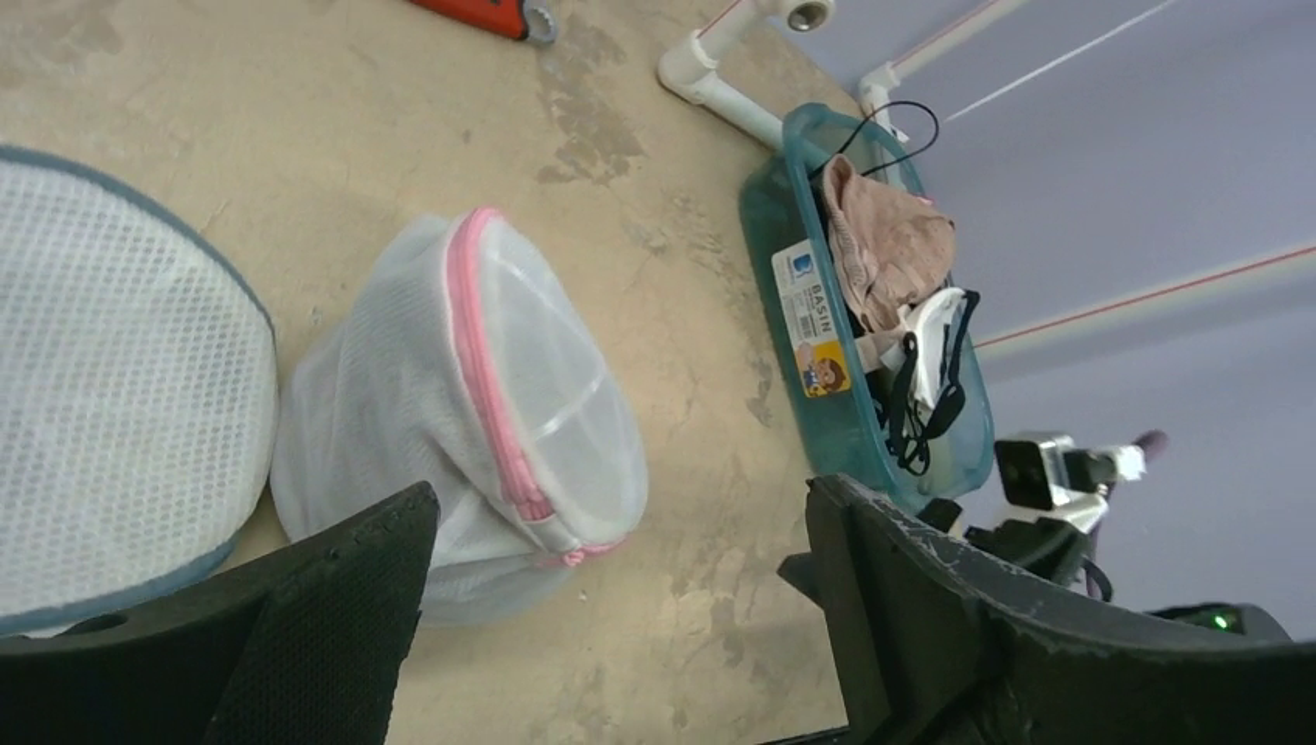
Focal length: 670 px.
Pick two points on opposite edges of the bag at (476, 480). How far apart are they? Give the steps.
True size ≈ 14.8 cm
Edge pixels: (352, 309), (553, 587)
Apparent size = sqrt((553 - 352)^2 + (587 - 309)^2) = 343 px
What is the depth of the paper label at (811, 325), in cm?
54.6
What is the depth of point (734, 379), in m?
0.537
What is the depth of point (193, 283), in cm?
26.1
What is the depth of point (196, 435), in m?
0.256
